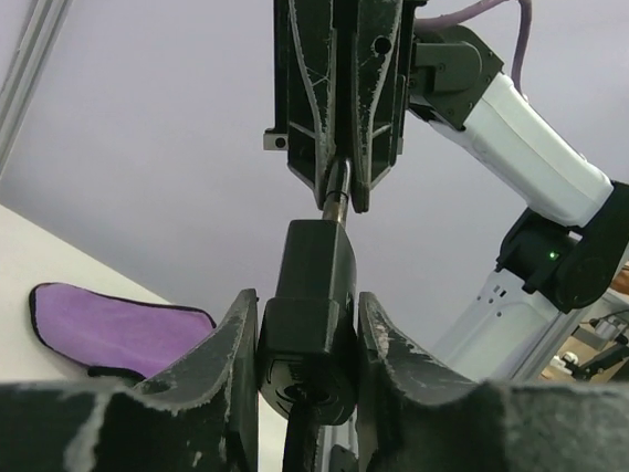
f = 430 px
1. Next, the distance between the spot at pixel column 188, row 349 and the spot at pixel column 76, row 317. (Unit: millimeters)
156mm
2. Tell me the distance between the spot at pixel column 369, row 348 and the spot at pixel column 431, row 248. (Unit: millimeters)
696mm
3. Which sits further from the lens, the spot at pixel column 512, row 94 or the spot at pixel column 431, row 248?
the spot at pixel column 431, row 248
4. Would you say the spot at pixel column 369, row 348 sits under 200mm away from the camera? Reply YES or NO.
YES
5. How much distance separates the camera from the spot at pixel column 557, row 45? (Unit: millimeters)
684mm
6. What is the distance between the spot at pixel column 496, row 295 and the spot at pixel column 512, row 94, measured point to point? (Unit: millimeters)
210mm
